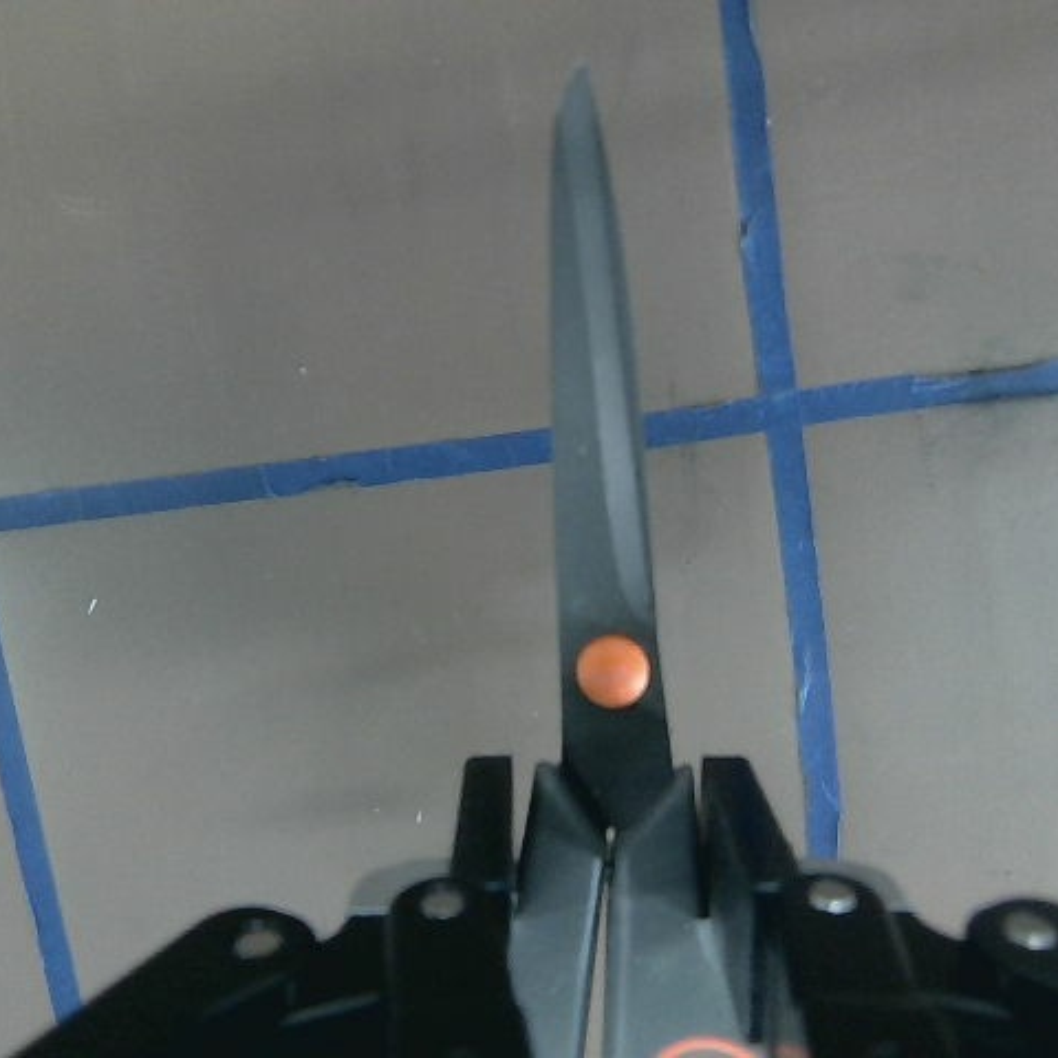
Operator: Let me know the depth of the blade. Give it in mm. Spell it out.
Robot: One hundred forty-nine millimetres
Operator: Could you tell me the width of the blade? Give it in mm. Spell it out.
Robot: Thirteen millimetres
Operator: what length is the blade
Give it in mm. Spell it out.
Robot: One hundred eleven millimetres
